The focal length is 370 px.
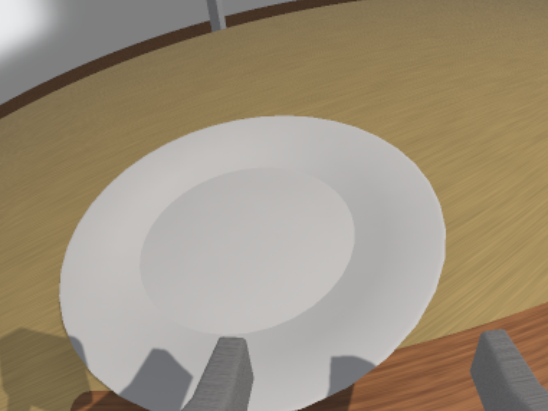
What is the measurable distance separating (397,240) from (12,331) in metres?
0.29

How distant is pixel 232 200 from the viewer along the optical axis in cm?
28.6

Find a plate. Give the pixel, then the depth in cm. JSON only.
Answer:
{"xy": [253, 262], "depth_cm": 23.6}

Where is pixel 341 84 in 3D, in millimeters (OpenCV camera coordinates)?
(78, -146, 426)

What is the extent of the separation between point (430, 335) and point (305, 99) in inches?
11.75

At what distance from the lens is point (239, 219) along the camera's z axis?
0.882ft

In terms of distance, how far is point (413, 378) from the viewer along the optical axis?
0.539ft

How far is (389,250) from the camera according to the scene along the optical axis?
8.47 inches

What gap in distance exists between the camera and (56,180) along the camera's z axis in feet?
1.22

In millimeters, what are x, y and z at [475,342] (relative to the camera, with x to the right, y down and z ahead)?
(106, 75, 170)

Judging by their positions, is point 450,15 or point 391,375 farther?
point 450,15

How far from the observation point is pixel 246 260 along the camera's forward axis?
238 mm

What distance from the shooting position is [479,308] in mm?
185

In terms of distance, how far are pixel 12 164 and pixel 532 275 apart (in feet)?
1.93

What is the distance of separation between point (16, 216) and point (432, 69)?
52.6cm

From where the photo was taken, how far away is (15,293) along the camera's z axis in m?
0.25

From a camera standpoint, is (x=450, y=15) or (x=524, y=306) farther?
(x=450, y=15)
